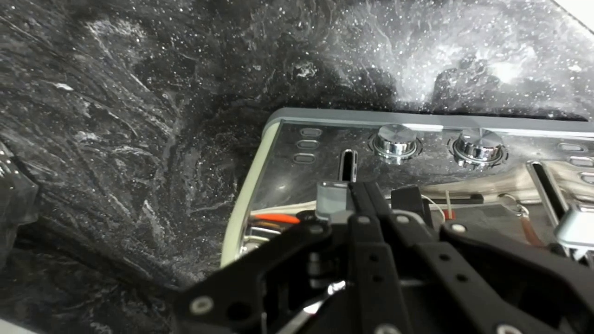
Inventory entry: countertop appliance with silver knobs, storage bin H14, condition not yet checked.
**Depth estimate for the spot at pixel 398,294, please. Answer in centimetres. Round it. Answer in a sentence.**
The depth is 8 cm.

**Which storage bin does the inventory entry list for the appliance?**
The entry lists storage bin H14.

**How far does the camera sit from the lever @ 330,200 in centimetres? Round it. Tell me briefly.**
Around 18 cm.

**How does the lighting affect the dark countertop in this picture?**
Light reflects off the glossy surface, leaving a bright whitish glare toward the upper right.

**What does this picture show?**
A black gripper is positioned over a shiny appliance with round silver knobs and slotted levers, which sits on a dark, white-veined marble-look countertop.

